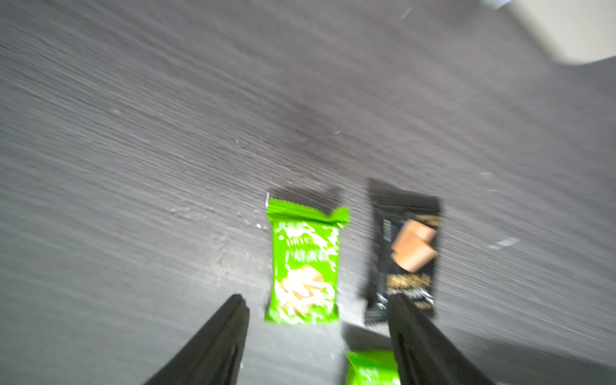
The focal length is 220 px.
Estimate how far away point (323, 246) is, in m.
0.140
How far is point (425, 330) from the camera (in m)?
0.071
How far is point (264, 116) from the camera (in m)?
0.138
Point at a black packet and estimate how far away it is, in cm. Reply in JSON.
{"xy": [401, 206], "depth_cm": 15.0}
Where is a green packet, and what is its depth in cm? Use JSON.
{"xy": [304, 231], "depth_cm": 13.7}
